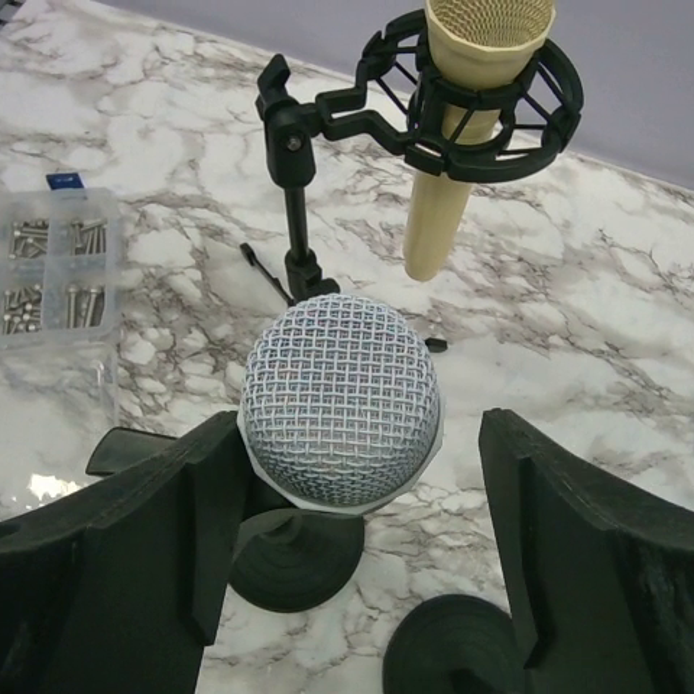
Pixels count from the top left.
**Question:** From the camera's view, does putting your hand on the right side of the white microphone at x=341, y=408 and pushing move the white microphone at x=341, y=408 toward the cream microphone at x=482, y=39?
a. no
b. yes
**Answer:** a

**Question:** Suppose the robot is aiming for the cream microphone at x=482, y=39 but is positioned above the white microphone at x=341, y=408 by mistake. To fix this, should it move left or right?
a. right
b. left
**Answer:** a

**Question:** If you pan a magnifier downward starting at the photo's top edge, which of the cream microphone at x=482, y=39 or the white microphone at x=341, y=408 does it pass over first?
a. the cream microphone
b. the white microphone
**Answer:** a

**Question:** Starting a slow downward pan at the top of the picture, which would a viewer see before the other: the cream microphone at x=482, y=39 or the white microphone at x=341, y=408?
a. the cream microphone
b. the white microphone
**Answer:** a

